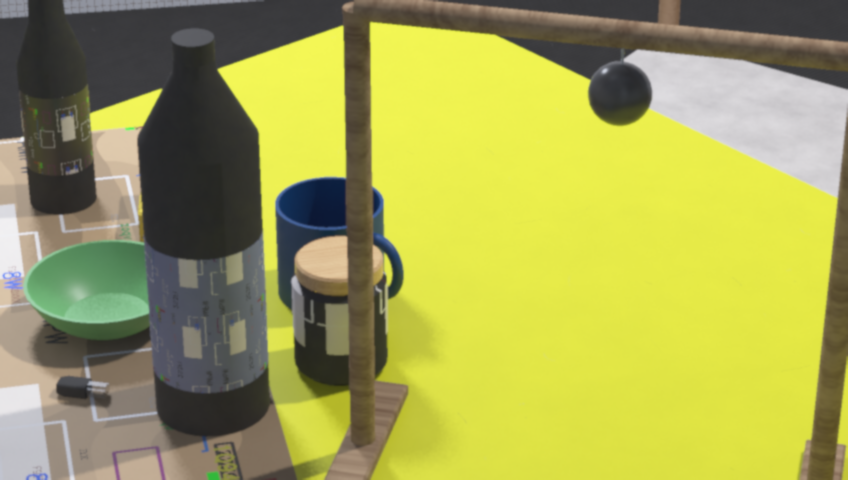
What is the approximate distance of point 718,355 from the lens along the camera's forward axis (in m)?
1.76

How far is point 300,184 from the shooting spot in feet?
6.03

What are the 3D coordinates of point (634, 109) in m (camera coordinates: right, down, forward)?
(0.137, -0.085, 1.436)

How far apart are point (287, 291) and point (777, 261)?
42.4 cm

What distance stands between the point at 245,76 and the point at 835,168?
2.732 feet

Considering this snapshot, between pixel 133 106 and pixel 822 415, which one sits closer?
pixel 822 415

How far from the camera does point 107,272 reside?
1844 millimetres

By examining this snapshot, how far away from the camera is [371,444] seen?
163.8 cm

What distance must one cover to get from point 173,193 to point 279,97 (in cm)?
61.3

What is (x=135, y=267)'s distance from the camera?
6.045 feet

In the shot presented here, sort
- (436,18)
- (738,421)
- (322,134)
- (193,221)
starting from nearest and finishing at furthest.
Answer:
(436,18) < (193,221) < (738,421) < (322,134)

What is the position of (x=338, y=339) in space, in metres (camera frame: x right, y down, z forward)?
(-0.066, 0.077, 1.698)

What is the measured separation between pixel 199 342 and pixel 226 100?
18.7 centimetres

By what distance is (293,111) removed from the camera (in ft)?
7.02

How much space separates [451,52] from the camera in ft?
7.40

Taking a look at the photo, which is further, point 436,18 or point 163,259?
point 163,259

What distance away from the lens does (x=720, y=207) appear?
1.98 metres
